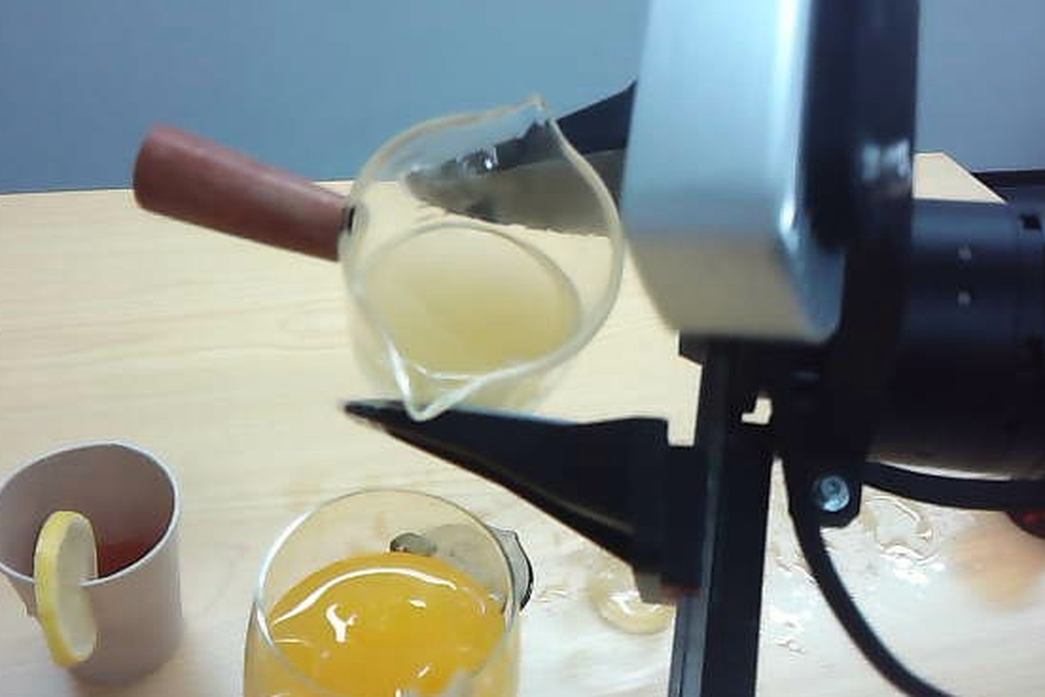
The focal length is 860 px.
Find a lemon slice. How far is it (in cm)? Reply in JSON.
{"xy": [61, 586], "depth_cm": 30.4}
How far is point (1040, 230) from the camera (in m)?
0.166
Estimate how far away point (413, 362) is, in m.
0.173
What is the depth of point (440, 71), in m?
1.772
